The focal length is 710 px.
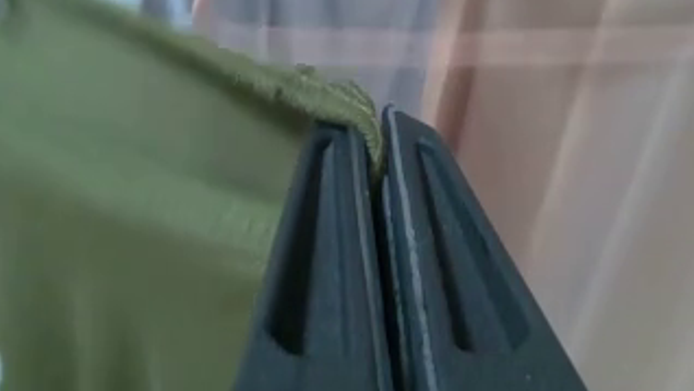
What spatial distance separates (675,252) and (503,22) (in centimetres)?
25.0

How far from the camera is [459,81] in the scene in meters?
0.673

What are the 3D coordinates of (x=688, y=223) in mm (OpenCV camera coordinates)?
(289, 24, 612)

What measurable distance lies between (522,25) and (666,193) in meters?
0.189

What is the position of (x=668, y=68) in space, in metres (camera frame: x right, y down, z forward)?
(0.258, -0.102, 0.572)

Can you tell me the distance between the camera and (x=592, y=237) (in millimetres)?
663

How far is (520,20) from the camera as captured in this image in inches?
24.24

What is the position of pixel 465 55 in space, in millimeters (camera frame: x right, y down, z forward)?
(109, -129, 655)

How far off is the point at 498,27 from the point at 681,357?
1.125ft

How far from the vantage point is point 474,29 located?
64.1 cm

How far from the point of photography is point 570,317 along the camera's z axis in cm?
71.0

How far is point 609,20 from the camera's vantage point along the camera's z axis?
0.579 meters

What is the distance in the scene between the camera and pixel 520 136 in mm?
661

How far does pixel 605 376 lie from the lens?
712 millimetres

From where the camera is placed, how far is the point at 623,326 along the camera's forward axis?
2.235ft
